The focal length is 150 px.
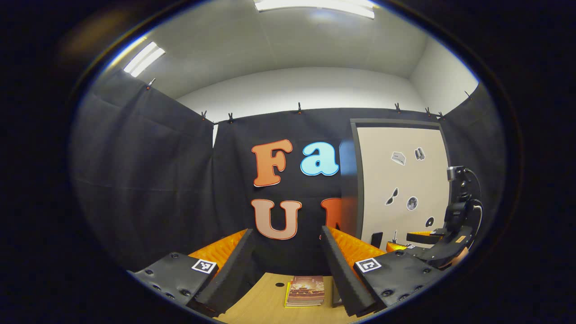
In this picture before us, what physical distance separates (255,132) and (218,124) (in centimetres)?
35.2

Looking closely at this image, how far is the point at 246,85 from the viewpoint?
1577 millimetres

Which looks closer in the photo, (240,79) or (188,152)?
(188,152)

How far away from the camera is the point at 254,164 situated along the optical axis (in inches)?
35.40

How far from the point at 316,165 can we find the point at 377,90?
1482 mm

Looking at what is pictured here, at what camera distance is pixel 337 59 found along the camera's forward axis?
1306 millimetres

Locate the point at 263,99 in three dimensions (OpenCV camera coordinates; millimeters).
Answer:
(-286, -843, 1513)

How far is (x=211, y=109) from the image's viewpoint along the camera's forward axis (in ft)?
5.312

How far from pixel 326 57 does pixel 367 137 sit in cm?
174.2

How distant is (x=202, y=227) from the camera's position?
0.681 meters

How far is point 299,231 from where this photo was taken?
2.463 feet

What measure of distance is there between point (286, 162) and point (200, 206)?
626 mm

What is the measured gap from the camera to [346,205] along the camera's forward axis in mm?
535

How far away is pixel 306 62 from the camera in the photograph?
1435mm

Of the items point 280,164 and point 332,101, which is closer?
point 280,164

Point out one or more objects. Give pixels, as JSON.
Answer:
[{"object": "wooden table", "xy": [265, 306]}]

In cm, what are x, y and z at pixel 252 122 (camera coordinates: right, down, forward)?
(-25.6, -33.4, 98.2)

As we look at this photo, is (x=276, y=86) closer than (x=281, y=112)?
No
